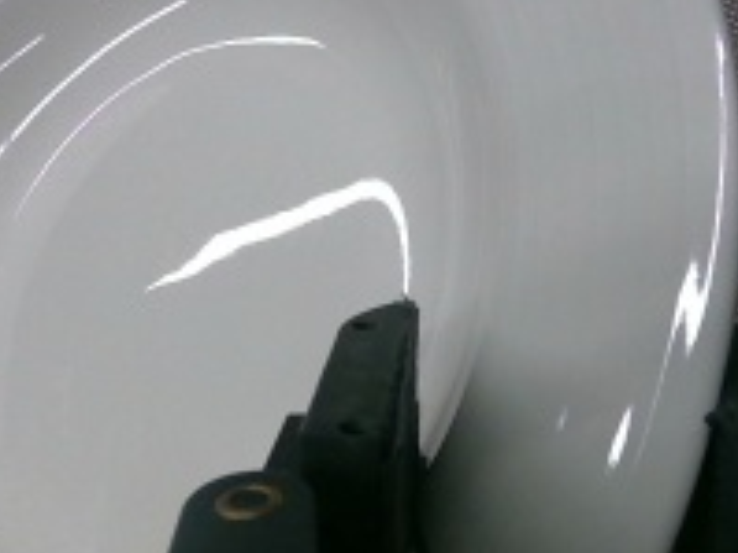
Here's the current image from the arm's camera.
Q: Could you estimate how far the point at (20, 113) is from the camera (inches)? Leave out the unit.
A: 7.3
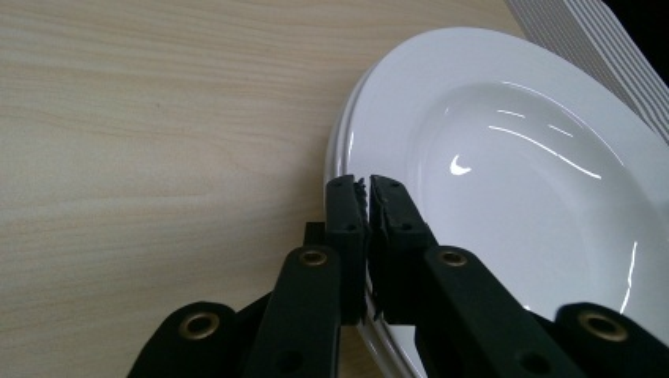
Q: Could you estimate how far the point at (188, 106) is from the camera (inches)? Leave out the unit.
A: 6.3
